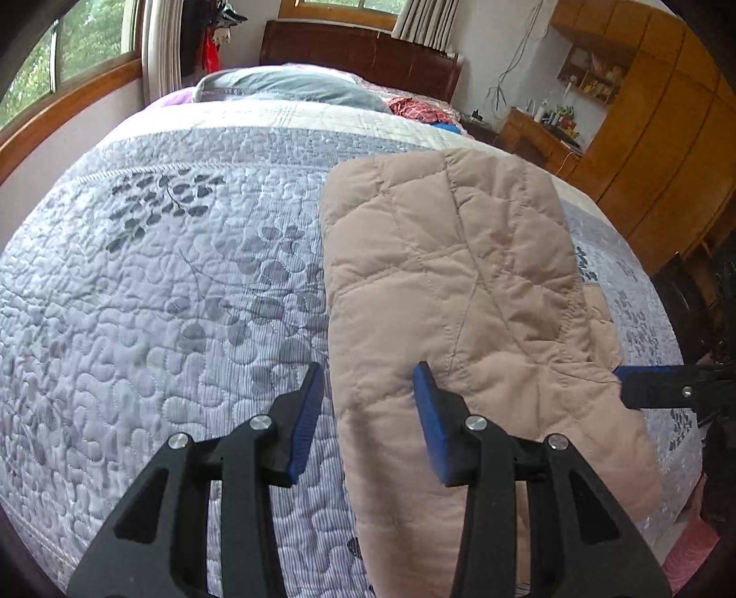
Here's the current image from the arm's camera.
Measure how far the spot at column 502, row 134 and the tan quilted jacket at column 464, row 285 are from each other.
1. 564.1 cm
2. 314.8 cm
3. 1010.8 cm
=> 2
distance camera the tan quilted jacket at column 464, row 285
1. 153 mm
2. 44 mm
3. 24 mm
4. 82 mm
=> 1
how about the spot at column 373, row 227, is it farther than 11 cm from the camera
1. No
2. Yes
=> 2
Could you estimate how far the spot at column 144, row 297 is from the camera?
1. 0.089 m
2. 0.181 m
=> 2
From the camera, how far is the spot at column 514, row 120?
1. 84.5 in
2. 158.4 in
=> 1
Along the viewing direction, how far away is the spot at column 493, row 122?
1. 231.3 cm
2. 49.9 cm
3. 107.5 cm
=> 1
